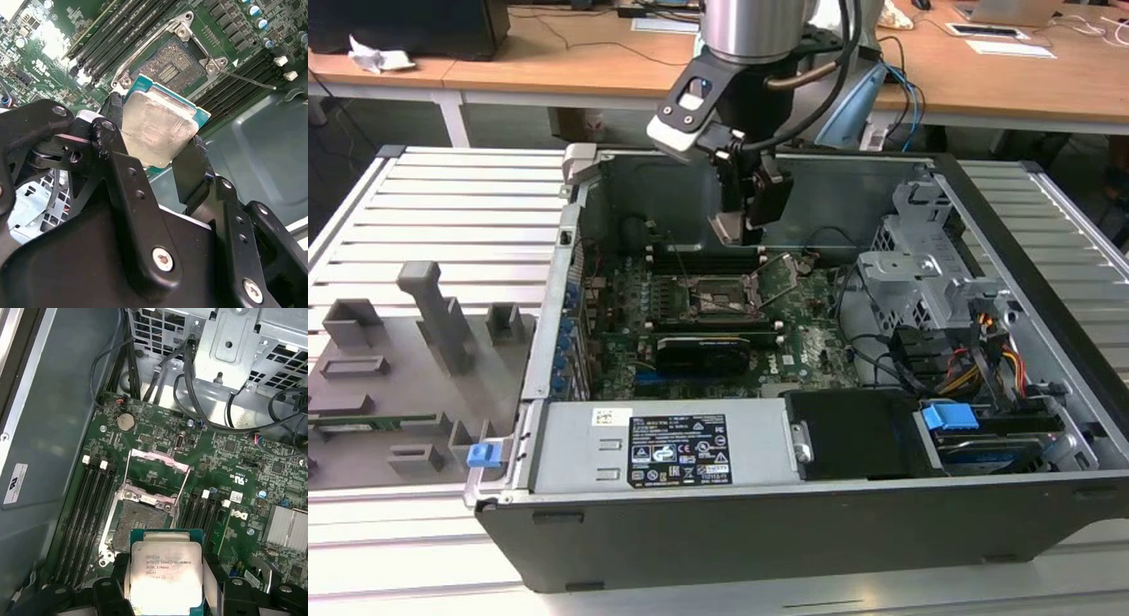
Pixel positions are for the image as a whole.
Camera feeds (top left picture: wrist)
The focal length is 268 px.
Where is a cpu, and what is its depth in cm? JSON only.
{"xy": [159, 128], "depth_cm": 14.5}
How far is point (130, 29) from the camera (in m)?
0.242
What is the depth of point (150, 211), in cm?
7.5
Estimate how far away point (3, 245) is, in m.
0.060
